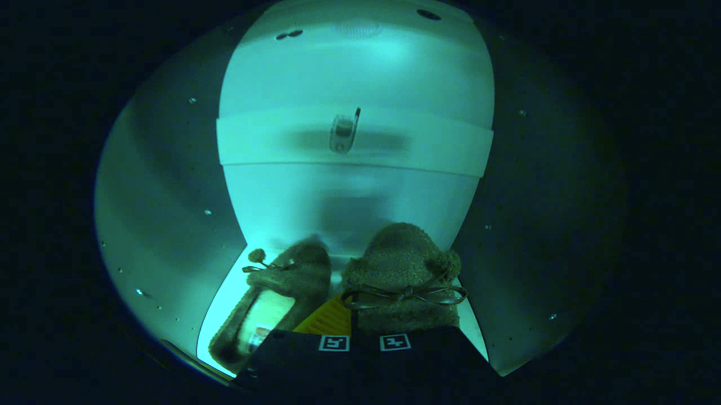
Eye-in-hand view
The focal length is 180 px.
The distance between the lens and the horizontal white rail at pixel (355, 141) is 7 in.
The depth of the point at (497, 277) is 6 in.
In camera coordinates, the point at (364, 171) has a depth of 8 in.
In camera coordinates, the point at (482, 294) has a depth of 7 in.
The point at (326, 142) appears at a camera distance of 7 in.
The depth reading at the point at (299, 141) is 7 in.
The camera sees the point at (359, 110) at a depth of 6 in.
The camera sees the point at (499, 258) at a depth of 6 in.
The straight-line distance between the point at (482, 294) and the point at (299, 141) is 12 in.
